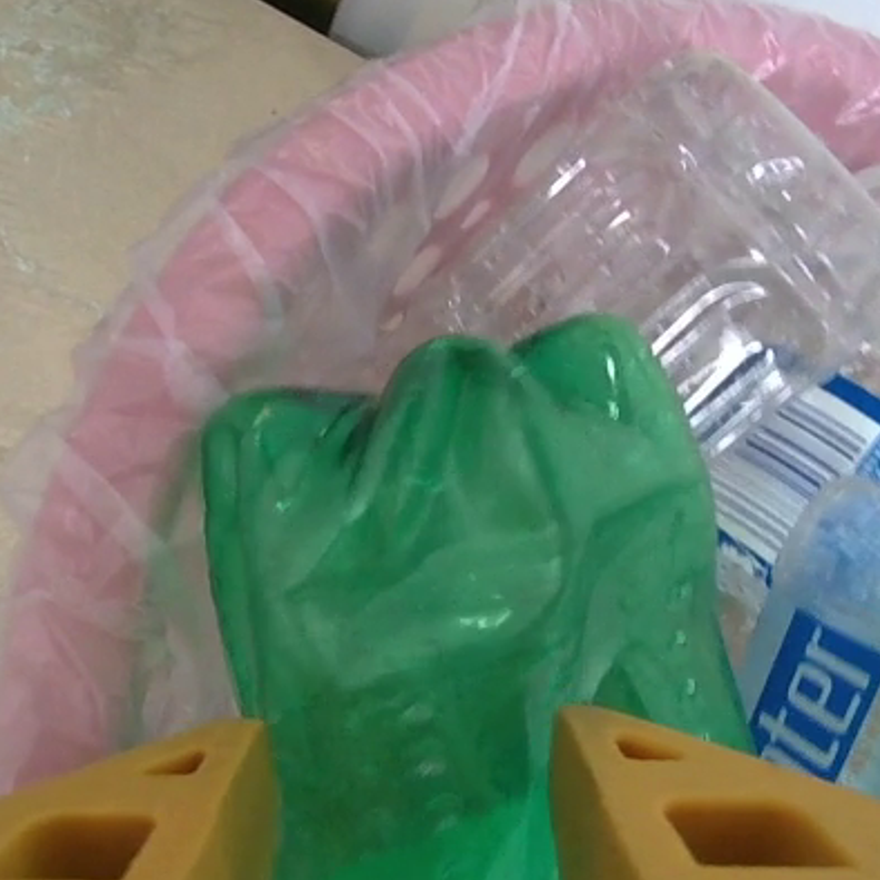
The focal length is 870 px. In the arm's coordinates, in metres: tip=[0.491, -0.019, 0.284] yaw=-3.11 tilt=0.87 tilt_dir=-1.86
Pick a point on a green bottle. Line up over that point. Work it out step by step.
Green bottle: pixel (467, 550)
Going straight down, the gripper lands at: (405, 749)
Error right in the picture ≈ 0.001 m
Error up in the picture ≈ 0.018 m
Picture right, in the arm's axes = (cos(yaw), sin(yaw)) = (cos(-3.11), sin(-3.11)) = (-1.000, -0.032)
Picture up, in the arm's axes = (-sin(yaw), cos(yaw)) = (0.032, -1.000)
Move = error right · picture right + error up · picture up = 0.001 · (-1.000, -0.032) + 0.018 · (0.032, -1.000) = (0.000, -0.018) m
Target = tip + move = (0.491, -0.019) + (0.000, -0.018) = (0.491, -0.037) m
Distance to move = √(0.000² + (-0.018)²) = 0.018 m
Lined up before the move (within 0.02 m)? 0.018 < 0.02, so yes
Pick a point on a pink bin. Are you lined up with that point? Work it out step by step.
Pink bin: pixel (434, 130)
Going straight down, the gripper lands at: (405, 749)
Error right in the picture ≈ 0.005 m
Error up in the picture ≈ 0.086 m
Picture right, in the arm's axes = (cos(yaw), sin(yaw)) = (cos(-3.11), sin(-3.11)) = (-1.000, -0.032)
Picture up, in the arm's axes = (-sin(yaw), cos(yaw)) = (0.032, -1.000)
Move = error right · picture right + error up · picture up = 0.005 · (-1.000, -0.032) + 0.086 · (0.032, -1.000) = (-0.002, -0.086) m
Target = tip + move = (0.491, -0.019) + (-0.002, -0.086) = (0.489, -0.105) m
Distance to move = √((-0.002)² + (-0.086)²) = 0.086 m
Lined up (within 0.02 m)? 0.086 ≥ 0.02, so no
